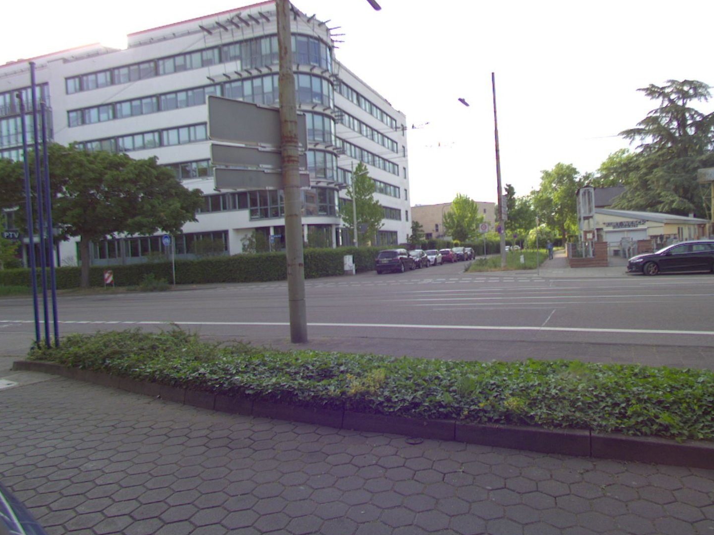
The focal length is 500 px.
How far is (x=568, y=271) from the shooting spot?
26.8 meters

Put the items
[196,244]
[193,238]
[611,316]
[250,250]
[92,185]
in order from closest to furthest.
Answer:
1. [611,316]
2. [92,185]
3. [250,250]
4. [196,244]
5. [193,238]

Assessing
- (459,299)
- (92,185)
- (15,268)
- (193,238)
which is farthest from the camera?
(15,268)

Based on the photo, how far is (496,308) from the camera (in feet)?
44.1

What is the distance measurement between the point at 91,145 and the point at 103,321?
39027mm

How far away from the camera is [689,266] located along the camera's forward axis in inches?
841

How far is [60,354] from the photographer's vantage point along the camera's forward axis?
26.1 feet

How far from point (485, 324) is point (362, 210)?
31.0 meters

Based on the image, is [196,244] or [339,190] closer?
[196,244]

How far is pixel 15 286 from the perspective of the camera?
4213 cm

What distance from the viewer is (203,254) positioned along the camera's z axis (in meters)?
41.4

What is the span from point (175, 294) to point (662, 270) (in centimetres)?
2504

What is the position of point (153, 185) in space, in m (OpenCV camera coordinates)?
(-13.01, -5.13, 33.01)

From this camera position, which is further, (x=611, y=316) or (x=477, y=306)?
(x=477, y=306)

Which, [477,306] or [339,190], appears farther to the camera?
[339,190]

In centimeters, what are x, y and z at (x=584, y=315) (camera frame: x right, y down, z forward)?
(525, 109, 1110)

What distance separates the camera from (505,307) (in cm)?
1361

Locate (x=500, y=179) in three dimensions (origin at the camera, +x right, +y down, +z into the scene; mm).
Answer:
(8849, -5244, 29769)

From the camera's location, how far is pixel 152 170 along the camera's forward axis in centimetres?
3439

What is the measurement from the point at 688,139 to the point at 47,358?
82.4 metres

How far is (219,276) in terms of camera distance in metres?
34.2

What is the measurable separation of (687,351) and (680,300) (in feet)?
22.1

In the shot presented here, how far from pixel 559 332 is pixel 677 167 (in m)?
72.7
